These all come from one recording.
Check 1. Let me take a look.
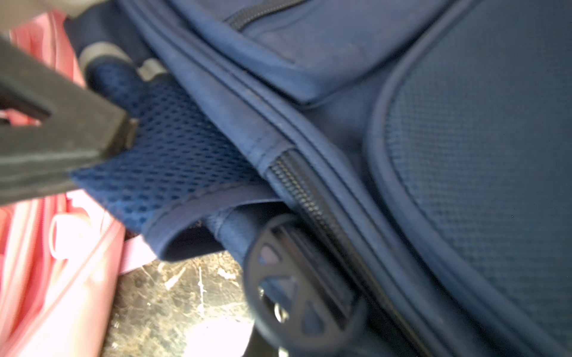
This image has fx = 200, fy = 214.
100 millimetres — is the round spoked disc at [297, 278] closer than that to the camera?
Yes
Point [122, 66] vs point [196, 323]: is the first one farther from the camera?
No
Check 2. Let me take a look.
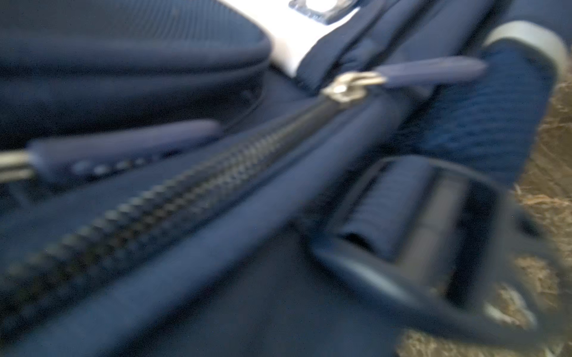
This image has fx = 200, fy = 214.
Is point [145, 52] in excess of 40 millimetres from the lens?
Yes
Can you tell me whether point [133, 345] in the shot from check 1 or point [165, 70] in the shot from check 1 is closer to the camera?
point [165, 70] in the shot from check 1
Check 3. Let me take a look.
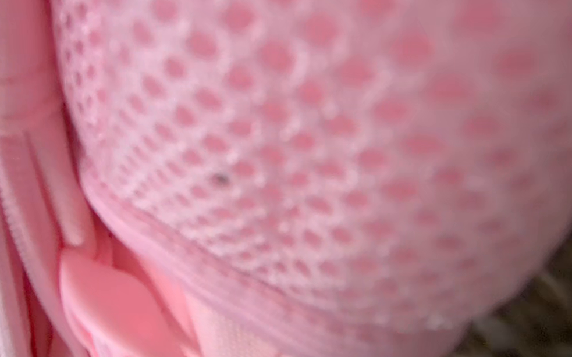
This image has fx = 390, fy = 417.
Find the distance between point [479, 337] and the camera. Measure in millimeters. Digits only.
71
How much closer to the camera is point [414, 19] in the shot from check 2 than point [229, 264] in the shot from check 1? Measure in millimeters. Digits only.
77
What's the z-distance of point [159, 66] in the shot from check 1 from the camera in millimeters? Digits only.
73
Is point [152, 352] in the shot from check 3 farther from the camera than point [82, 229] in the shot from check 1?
No
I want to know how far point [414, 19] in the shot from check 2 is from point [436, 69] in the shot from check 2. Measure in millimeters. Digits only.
35
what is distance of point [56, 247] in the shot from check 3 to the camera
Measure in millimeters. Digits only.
68
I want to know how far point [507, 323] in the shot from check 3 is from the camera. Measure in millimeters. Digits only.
68
